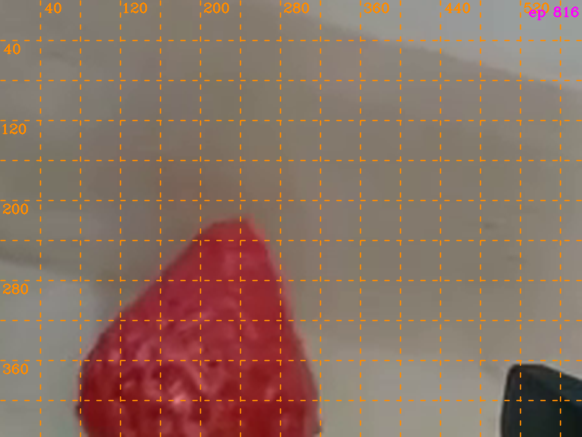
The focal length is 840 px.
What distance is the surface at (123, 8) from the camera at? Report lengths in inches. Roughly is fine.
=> 4
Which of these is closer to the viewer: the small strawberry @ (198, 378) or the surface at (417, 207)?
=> small strawberry @ (198, 378)
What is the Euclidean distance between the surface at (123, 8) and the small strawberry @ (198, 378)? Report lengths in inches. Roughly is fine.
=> 2
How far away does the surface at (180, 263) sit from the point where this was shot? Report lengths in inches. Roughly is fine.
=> 5
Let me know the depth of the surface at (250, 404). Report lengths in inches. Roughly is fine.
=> 4
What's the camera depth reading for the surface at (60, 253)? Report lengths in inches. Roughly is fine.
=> 5
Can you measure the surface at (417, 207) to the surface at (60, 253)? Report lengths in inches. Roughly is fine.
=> 2
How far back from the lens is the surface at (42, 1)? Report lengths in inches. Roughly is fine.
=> 4
